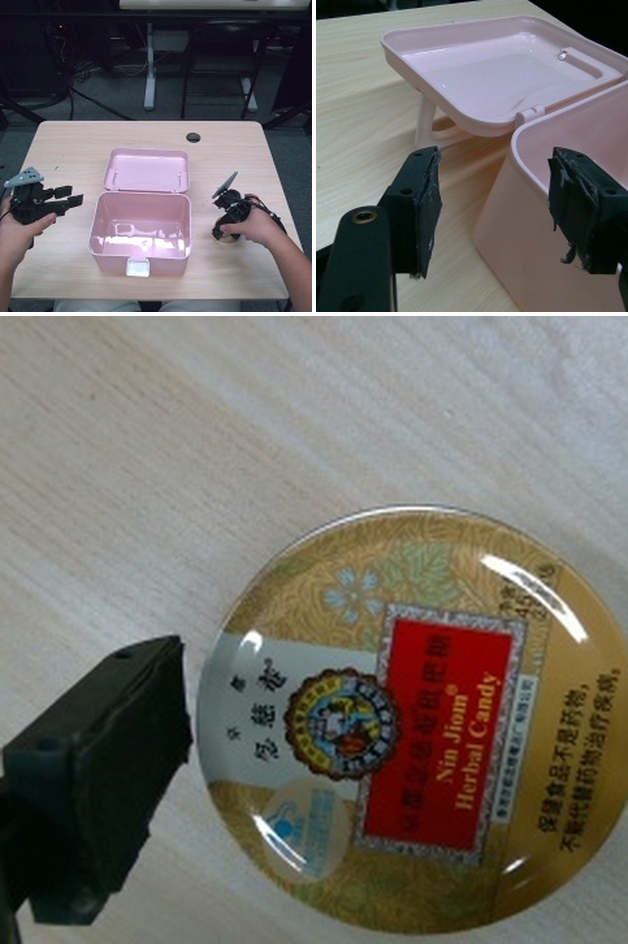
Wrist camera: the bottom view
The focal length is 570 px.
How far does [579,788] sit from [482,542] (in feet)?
0.134

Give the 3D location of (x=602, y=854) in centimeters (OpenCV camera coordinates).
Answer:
(5.9, 4.6, 11.2)

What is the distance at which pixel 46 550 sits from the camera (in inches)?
4.54

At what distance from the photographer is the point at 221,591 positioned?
11.2 cm

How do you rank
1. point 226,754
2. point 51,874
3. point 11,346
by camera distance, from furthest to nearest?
point 11,346 → point 226,754 → point 51,874

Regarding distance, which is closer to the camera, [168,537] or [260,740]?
[260,740]

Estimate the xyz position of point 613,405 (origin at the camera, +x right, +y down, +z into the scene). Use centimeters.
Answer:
(5.3, -4.0, 9.7)

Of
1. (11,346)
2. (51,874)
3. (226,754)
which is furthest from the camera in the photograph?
(11,346)

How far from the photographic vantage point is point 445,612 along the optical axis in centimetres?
8.4

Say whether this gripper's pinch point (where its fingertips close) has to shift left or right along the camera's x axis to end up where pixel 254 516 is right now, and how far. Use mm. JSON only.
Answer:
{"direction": "left", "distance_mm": 27}

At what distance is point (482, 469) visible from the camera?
0.334 ft

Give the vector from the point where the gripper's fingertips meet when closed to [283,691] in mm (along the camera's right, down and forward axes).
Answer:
(-21, 3, -22)

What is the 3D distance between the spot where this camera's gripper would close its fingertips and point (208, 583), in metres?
0.040

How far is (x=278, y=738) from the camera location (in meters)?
0.091

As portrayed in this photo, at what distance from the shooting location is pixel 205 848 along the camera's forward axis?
0.403ft

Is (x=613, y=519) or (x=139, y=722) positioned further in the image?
(x=613, y=519)

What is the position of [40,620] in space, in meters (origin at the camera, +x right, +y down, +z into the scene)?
(-0.055, -0.002, 0.118)

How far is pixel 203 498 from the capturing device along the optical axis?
110 mm

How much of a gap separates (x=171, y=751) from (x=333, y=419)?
0.064m

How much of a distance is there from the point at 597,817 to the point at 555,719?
0.050ft

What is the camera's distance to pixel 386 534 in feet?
0.274

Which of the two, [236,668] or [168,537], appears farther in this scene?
[168,537]

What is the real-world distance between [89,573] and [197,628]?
0.024 meters

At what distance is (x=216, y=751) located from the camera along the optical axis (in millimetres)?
83

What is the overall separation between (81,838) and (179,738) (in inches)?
1.02

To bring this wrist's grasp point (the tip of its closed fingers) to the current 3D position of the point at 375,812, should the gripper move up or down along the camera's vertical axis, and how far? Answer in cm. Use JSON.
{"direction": "down", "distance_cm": 2.3}
